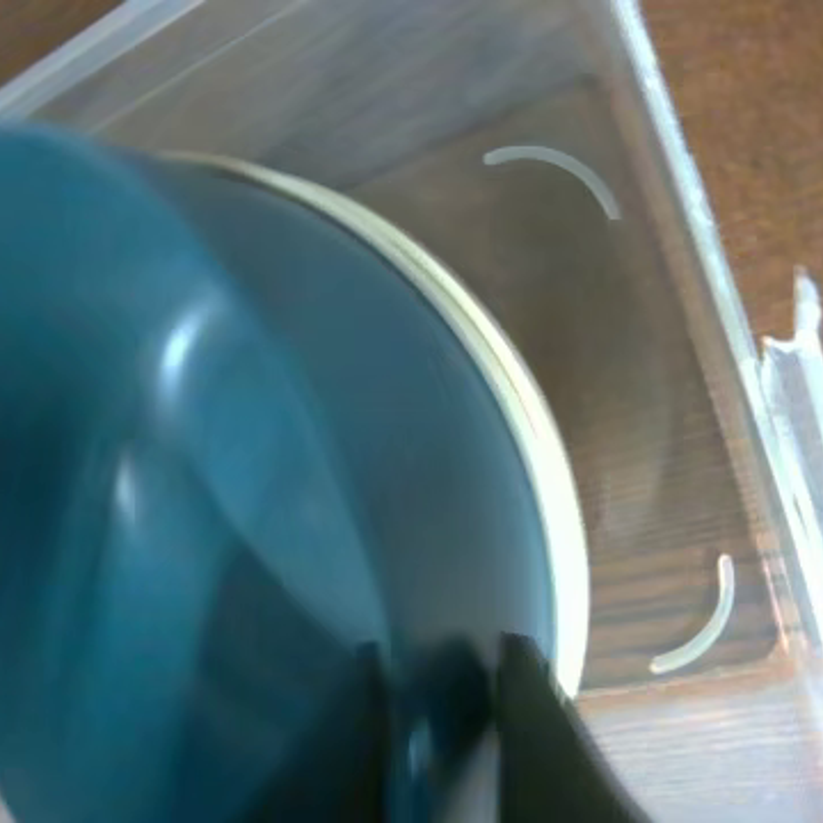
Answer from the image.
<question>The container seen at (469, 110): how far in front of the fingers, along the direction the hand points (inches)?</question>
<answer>5.5 inches</answer>
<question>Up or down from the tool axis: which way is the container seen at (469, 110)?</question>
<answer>Up</answer>
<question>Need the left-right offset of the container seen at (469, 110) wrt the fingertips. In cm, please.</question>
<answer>Right by 1.2 centimeters</answer>
